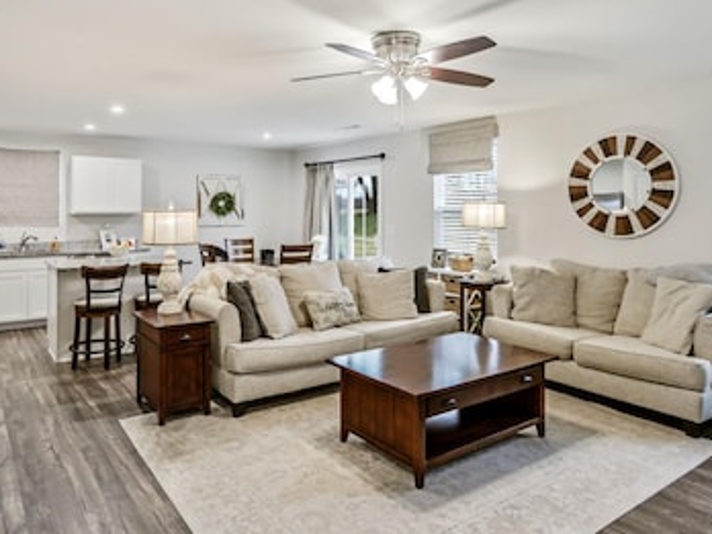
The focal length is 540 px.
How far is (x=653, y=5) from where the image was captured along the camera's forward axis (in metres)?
2.79

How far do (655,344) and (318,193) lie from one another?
18.0 feet

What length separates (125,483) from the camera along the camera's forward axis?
9.75 ft

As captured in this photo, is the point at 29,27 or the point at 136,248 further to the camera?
the point at 136,248

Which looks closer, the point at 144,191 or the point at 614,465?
the point at 614,465

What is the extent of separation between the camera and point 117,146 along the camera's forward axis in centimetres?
728

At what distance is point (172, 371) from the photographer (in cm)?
377

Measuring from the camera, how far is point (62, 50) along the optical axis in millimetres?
3208

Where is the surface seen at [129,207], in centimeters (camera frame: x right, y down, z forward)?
(-322, -85, 721)

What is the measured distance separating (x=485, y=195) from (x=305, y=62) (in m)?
3.36

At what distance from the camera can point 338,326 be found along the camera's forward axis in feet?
15.2

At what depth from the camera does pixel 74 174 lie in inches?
265

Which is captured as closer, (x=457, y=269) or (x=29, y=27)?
(x=29, y=27)

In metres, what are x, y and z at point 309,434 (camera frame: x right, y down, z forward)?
(-0.33, 1.07, 3.65)

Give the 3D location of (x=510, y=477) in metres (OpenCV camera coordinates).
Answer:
(0.82, 1.13, 3.23)

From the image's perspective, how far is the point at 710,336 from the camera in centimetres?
393

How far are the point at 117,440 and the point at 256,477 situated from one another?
106 centimetres

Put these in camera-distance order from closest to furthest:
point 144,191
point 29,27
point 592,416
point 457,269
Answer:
point 29,27 → point 592,416 → point 457,269 → point 144,191

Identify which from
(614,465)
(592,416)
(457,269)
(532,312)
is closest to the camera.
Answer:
(614,465)

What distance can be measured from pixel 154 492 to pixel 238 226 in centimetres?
630

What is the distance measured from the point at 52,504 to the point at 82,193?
16.7ft

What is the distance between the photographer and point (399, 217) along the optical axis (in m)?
7.36

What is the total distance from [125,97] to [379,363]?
3.31 m
